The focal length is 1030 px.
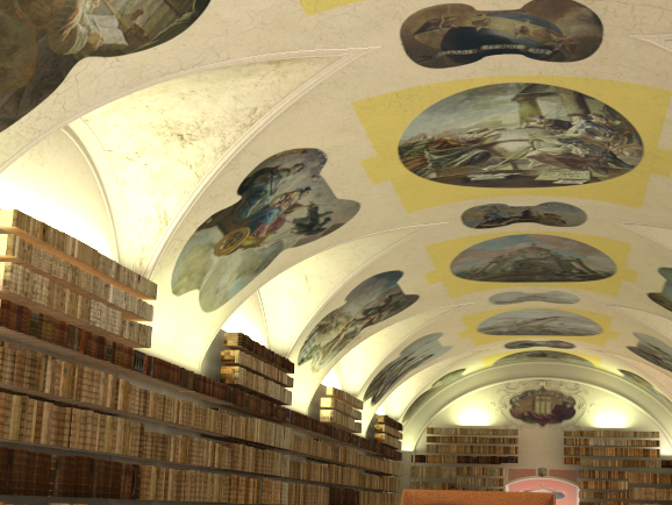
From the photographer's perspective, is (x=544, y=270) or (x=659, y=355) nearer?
(x=544, y=270)

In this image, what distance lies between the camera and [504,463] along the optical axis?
37967 millimetres

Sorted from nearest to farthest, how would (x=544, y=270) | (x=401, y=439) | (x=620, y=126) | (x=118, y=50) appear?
(x=118, y=50) → (x=620, y=126) → (x=544, y=270) → (x=401, y=439)

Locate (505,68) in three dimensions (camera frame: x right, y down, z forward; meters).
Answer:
(2.22, -2.41, 13.52)

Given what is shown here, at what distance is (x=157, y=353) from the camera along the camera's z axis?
1617cm

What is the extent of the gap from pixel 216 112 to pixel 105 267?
97.7 inches

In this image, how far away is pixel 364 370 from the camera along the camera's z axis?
29.7m

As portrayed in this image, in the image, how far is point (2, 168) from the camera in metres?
11.0

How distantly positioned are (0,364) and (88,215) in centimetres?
387

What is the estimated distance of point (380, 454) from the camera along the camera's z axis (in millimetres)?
33081

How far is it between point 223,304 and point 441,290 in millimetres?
8828

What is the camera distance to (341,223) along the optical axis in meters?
18.5

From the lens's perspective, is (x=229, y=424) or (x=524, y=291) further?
(x=524, y=291)

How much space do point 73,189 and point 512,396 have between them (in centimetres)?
2744

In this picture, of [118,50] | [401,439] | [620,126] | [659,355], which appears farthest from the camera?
[401,439]

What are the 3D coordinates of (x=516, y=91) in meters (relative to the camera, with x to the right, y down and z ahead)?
(2.50, -2.22, 14.22)

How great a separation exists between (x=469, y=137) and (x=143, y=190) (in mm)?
5014

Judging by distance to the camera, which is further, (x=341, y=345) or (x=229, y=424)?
(x=341, y=345)

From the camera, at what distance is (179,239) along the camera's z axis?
15.1 m

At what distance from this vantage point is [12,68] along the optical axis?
1013 cm

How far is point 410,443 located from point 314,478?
15.6 m

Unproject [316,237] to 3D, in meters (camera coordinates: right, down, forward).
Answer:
(-0.34, -0.26, 18.54)

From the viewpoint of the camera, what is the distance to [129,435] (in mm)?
13709
